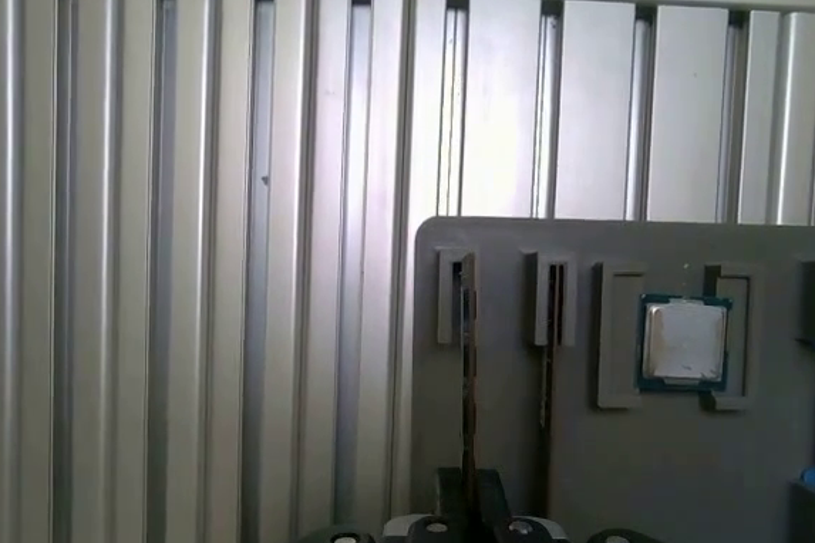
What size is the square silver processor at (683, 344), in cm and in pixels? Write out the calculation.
True span ≈ 3.2 cm
Edge pixels: (681, 383), (687, 301)
Span in pixels = sqrt((687 - 681)^2 + (383 - 301)^2) = 82 px
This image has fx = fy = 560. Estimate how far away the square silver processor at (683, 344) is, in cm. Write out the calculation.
Distance from the camera = focal length * true span / span in pixels = 560 * 3.2 / 82 = 21.9 cm
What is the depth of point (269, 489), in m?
0.237
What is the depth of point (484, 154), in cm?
23.1
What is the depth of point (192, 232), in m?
0.231
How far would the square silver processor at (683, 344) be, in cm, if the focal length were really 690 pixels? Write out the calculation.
Distance from the camera = focal length * true span / span in pixels = 690 * 3.2 / 82 = 26.9 cm
